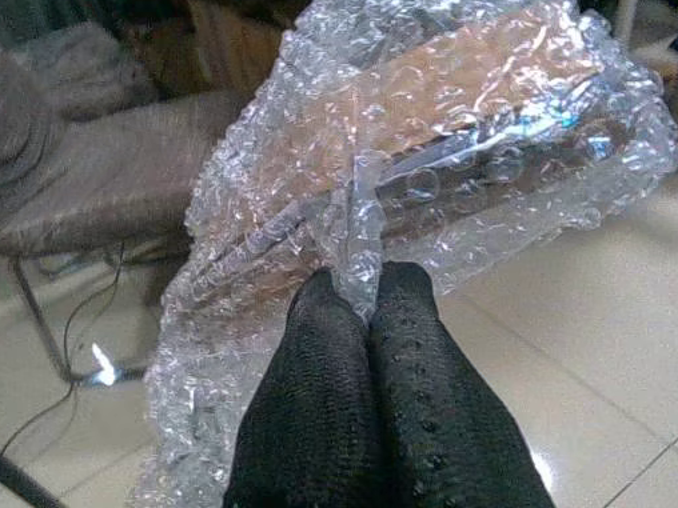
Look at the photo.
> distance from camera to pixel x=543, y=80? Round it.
10 cm
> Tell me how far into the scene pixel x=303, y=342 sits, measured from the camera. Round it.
7 cm
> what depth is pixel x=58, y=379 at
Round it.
106 cm
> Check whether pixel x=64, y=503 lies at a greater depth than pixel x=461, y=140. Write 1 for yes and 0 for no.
1
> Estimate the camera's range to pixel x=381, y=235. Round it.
10 cm
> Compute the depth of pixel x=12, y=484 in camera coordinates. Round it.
73 cm
